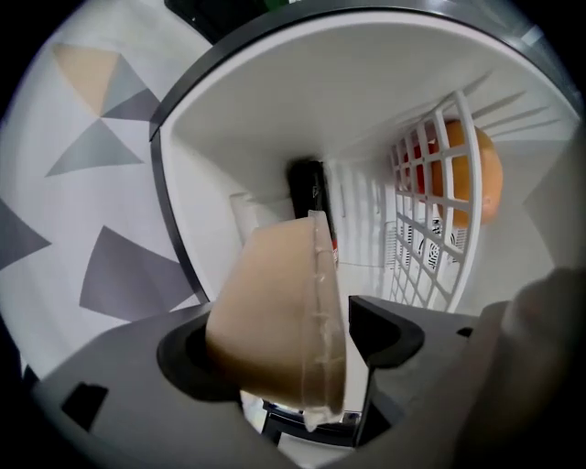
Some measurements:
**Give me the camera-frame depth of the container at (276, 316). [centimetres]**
8.0cm

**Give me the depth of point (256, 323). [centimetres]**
7.8cm

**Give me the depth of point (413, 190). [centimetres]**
12.3cm

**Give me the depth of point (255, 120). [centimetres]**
7.1cm

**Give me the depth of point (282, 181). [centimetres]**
18.0cm

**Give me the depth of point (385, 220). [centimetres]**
21.4cm

